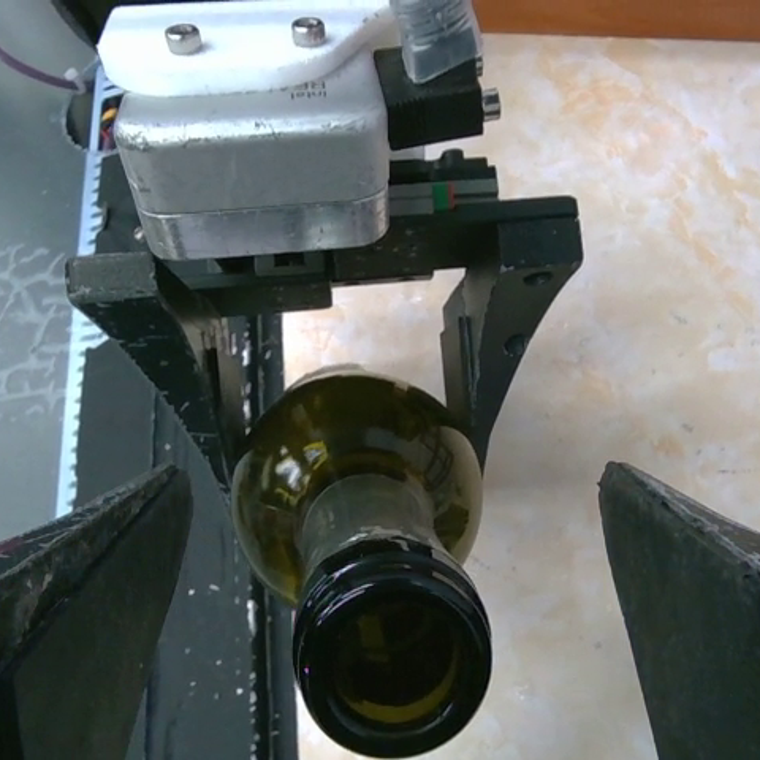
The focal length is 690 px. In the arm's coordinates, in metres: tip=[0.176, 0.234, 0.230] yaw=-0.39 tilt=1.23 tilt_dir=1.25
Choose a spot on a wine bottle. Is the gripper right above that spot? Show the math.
Wine bottle: at (372, 610)
Spot straight below the gripper: (489, 572)
Error right in the image ~ 0.008 m (measured parallel to the ground, though from here the point appears left of the landing spot)
Error up in the image ~ -0.029 m
Image right, in the arm's axes = (cos(yaw), sin(yaw)) = (cos(-0.39), sin(-0.39)) = (0.925, -0.380)
Image up, in the arm's axes = (-sin(yaw), cos(yaw)) = (0.380, 0.925)
Move = error right * image right + error up * image up = 0.008 * (0.925, -0.380) + (-0.029) * (0.380, 0.925) = (-0.004, -0.030) m
Target = tip + move = (0.176, 0.234) + (-0.004, -0.030) = (0.172, 0.204) m
Distance to move = sqrt((-0.004)**2 + (-0.030)**2) = 0.030 m
Lined up (within 0.02 m)? 0.030 >= 0.02, so no
